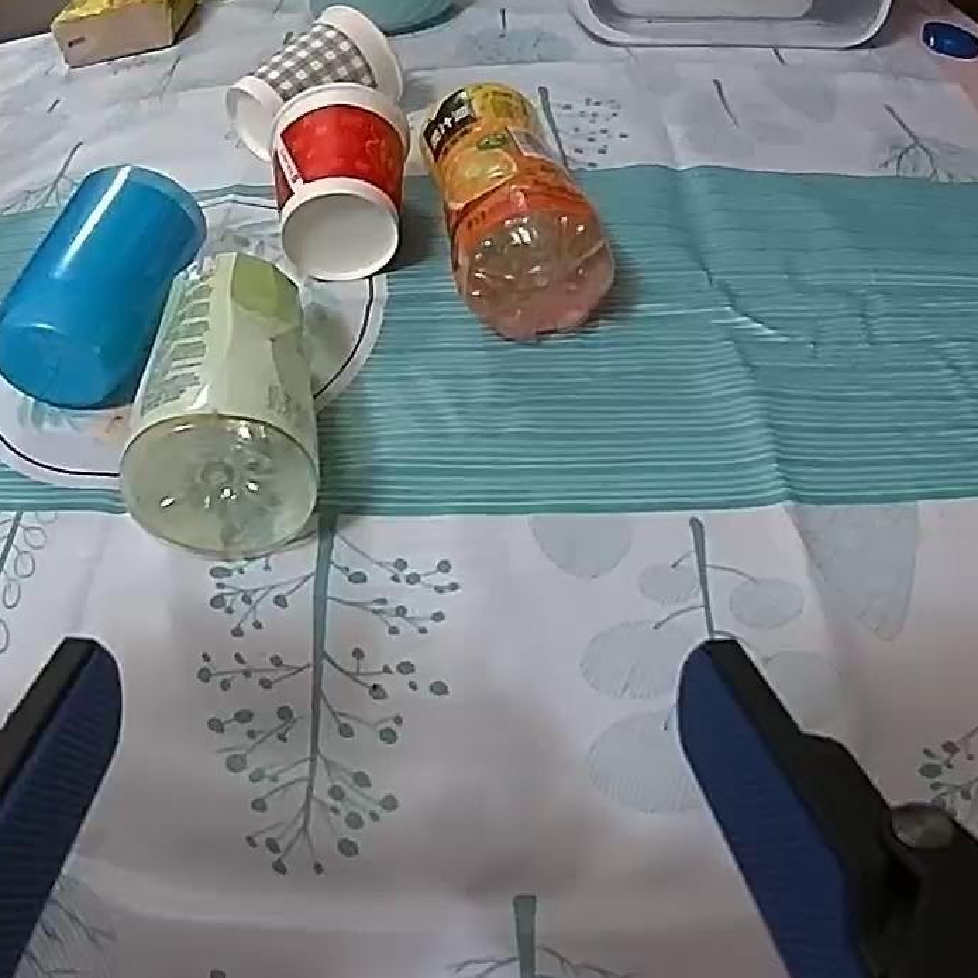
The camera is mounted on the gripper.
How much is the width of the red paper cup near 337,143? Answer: ~2.3 inches
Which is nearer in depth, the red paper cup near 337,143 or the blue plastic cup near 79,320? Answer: The blue plastic cup
